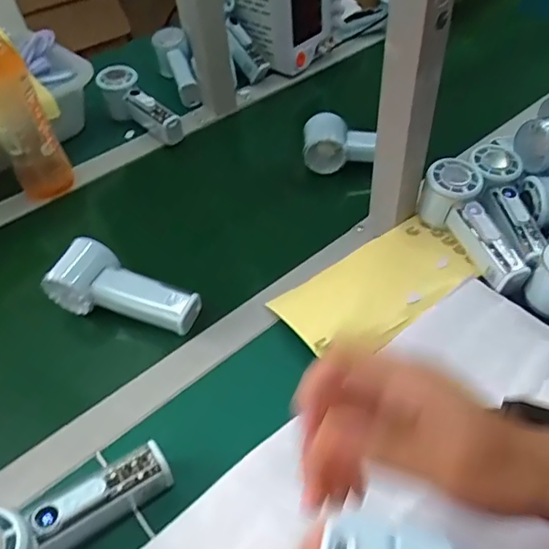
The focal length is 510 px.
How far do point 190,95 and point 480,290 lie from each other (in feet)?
1.660

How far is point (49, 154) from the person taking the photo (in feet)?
2.014

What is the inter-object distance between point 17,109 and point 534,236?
0.562 m

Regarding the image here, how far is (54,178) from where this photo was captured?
2.070 ft

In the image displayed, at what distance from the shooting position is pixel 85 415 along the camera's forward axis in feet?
1.447

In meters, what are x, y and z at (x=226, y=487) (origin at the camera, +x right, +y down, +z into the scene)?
(-0.036, 0.158, 0.376)

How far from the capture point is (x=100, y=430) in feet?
1.449

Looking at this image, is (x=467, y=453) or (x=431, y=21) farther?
(x=431, y=21)

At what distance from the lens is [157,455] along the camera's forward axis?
15.04 inches

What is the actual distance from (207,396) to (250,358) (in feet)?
0.178

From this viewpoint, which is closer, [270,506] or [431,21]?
[270,506]

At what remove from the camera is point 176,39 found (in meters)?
0.795

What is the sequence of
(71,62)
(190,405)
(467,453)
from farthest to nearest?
(71,62) > (190,405) > (467,453)

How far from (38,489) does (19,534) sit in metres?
0.075

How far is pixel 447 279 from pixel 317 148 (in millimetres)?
232

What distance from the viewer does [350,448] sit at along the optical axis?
0.707 feet

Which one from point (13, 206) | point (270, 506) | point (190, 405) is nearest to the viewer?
point (270, 506)

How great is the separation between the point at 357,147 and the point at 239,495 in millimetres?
445

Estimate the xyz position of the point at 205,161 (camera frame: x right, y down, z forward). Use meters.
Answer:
(-0.103, -0.168, 0.778)

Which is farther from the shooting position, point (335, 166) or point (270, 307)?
point (335, 166)

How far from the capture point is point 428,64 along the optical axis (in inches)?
19.00

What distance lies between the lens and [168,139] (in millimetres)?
704

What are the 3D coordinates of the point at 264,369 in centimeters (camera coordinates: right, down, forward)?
(-0.9, 9.3, 49.6)
